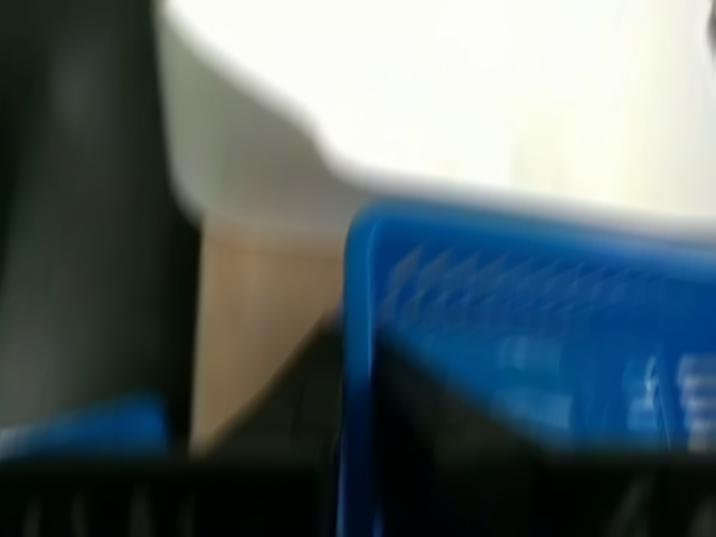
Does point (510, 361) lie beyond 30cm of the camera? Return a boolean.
False
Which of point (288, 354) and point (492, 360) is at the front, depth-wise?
point (288, 354)
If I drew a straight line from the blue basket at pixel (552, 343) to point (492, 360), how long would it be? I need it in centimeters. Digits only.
2.6
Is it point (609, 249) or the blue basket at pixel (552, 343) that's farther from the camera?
blue basket at pixel (552, 343)
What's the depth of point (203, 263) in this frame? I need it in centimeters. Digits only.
14.5
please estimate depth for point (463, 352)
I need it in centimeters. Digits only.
16.6
